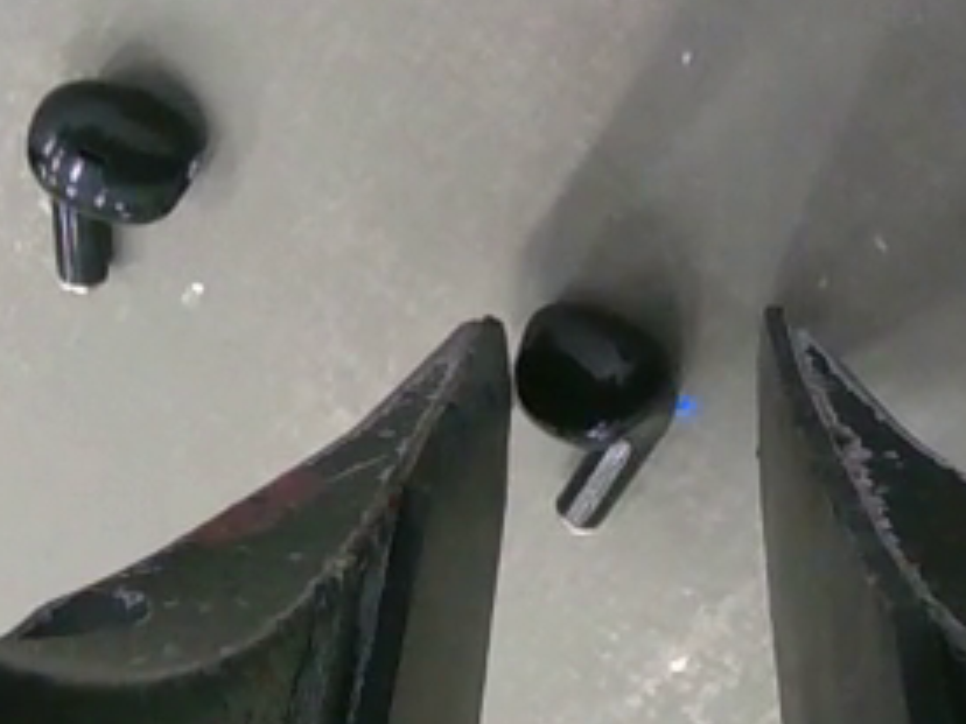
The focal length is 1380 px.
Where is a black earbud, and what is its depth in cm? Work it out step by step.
Pixel: (113, 148)
Edges: (35, 108), (148, 222)
Size in the image = √((148 - 35)² + (222 - 108)²) = 161 px
Physical size ≈ 1.7 cm
Depth = focal length × physical size / size in the image = 1380 × 1.7 / 161 = 14.6 cm
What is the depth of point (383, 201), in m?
0.156
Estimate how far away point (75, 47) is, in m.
0.157
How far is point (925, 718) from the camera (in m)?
0.066
